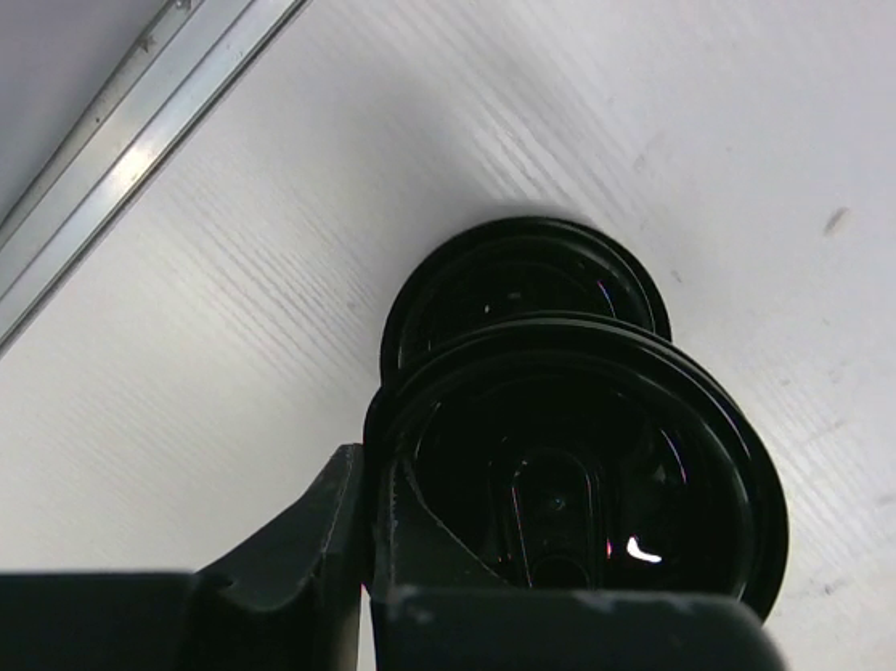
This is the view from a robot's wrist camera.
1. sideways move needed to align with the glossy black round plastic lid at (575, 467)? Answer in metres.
That's 0.047 metres right.
